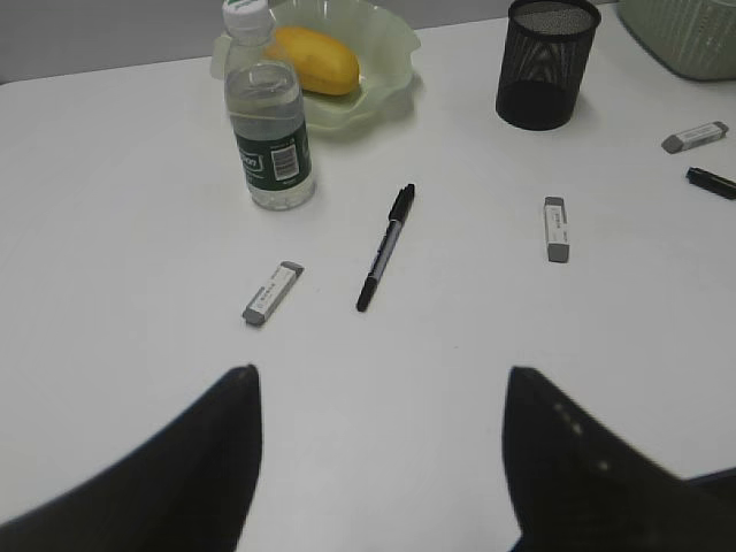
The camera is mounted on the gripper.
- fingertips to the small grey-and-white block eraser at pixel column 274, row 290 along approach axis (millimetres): 287
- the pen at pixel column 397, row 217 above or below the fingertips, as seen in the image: above
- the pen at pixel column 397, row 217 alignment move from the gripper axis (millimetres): right 20, then down 68
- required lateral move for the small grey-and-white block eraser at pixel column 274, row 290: left
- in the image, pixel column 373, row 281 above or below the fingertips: above
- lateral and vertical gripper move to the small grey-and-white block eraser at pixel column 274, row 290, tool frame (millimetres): left 75, then down 106
